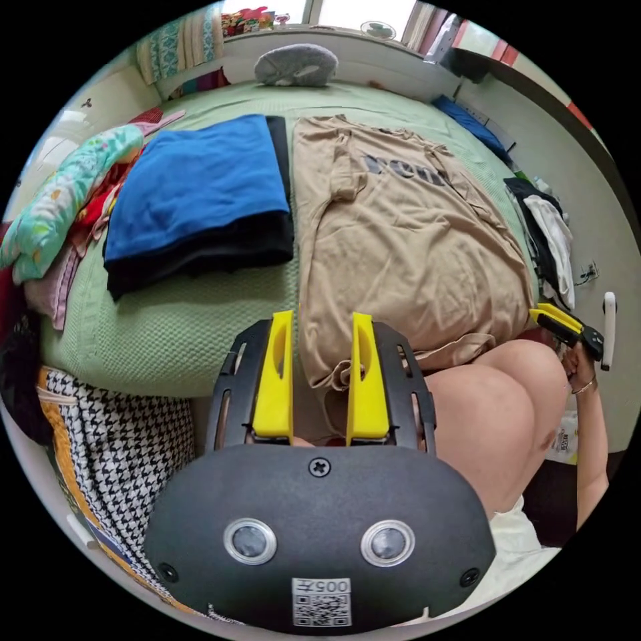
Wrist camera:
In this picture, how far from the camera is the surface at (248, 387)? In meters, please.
approximately 0.074 m
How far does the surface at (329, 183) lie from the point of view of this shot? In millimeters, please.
approximately 248 mm
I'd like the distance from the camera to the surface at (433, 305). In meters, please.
approximately 0.238 m
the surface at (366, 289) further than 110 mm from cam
yes
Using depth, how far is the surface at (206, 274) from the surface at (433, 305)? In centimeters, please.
approximately 31.5 cm
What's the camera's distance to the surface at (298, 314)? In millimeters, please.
approximately 231 mm
